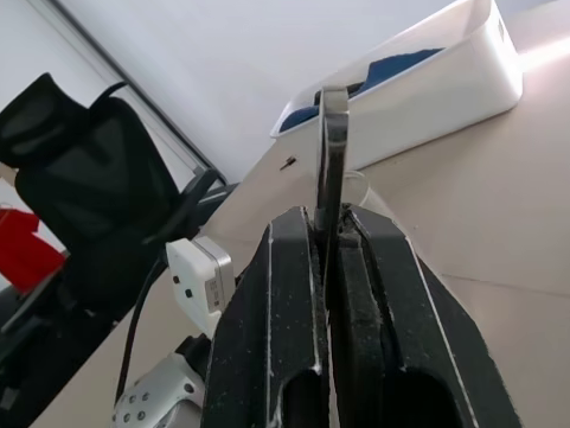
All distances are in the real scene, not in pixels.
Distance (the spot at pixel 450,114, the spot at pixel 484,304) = 210 mm
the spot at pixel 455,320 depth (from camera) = 64 mm
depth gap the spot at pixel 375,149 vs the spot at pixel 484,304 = 201 mm
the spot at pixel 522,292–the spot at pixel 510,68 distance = 232 mm
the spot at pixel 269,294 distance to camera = 66 mm
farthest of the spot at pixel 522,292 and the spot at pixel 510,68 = The spot at pixel 510,68
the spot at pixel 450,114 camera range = 445 mm
